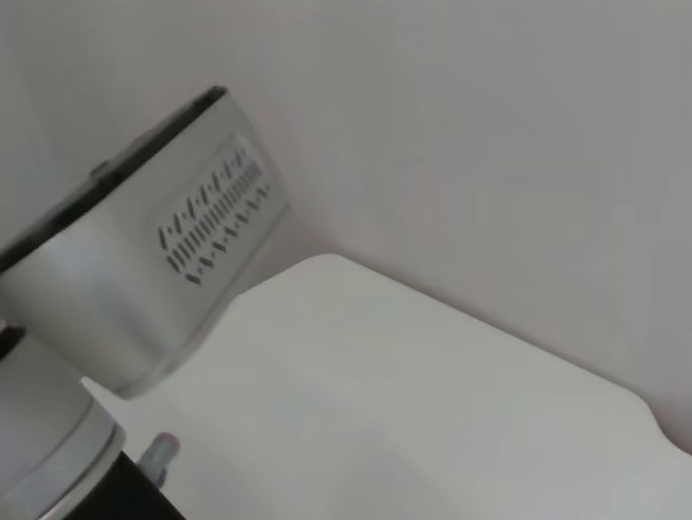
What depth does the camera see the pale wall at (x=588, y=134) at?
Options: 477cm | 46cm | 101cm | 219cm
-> 46cm
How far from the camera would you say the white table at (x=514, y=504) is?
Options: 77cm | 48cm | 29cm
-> 48cm
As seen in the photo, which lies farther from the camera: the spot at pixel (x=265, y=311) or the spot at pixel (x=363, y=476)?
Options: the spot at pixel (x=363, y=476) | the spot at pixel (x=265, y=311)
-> the spot at pixel (x=265, y=311)
